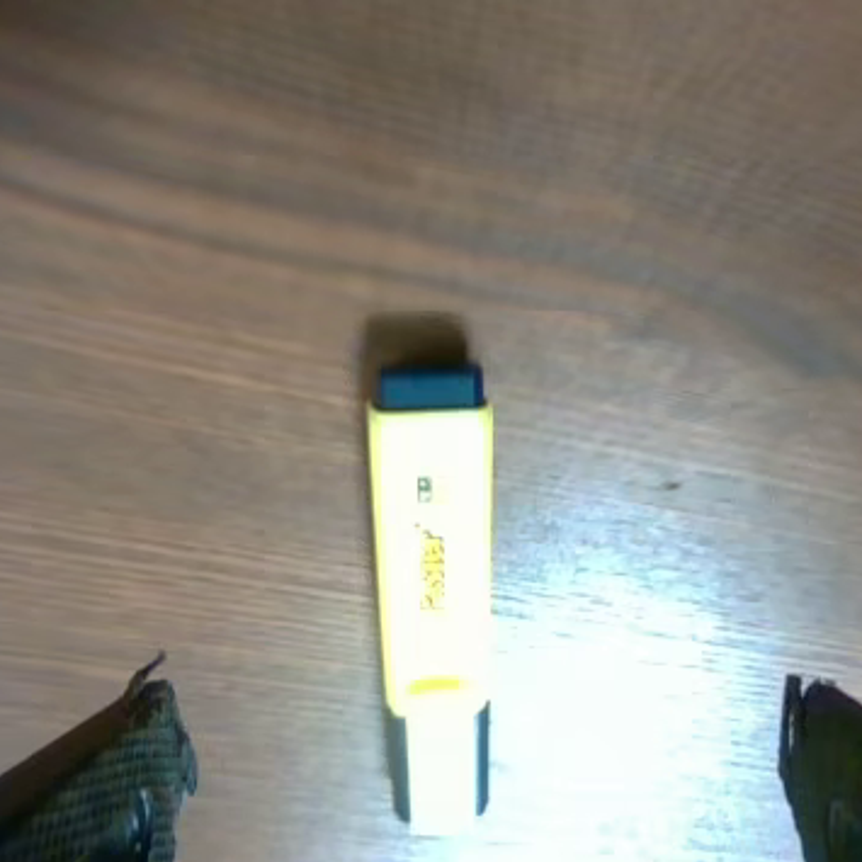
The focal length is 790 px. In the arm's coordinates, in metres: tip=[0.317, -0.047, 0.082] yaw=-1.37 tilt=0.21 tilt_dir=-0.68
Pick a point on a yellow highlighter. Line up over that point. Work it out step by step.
Yellow highlighter: pixel (431, 414)
Where the gripper would land: (435, 497)
Error right in the image ≈ -0.001 m
Error up in the image ≈ 0.017 m
Image right, in the arm's axes = (cos(yaw), sin(yaw)) = (cos(-1.37), sin(-1.37)) = (0.199, -0.980)
Image up, in the arm's axes = (-sin(yaw), cos(yaw)) = (0.980, 0.199)
Move = error right · image right + error up · image up = -0.001 · (0.199, -0.980) + 0.017 · (0.980, 0.199) = (0.016, 0.004) m
New position = tip + move = (0.317, -0.047) + (0.016, 0.004) = (0.333, -0.043) m
Distance to move = √(0.016² + 0.004²) = 0.016 m
Lined up to begin with (within 0.02 m)? 0.016 < 0.02, so yes
